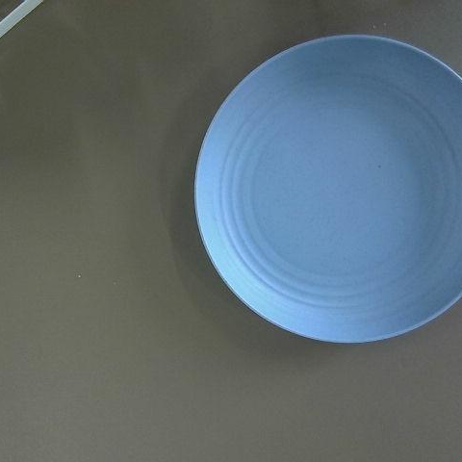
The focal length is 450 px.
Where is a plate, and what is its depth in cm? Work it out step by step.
Location: (340, 188)
Edges: (334, 36), (334, 342)
Size in pixels = 342 - 36 = 306 px
Real size ≈ 22.9 cm
Depth = focal length * real size / size in pixels = 450 * 22.9 / 306 = 33.7 cm
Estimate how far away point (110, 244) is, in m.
0.37
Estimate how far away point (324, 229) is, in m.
0.35
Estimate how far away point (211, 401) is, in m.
0.37
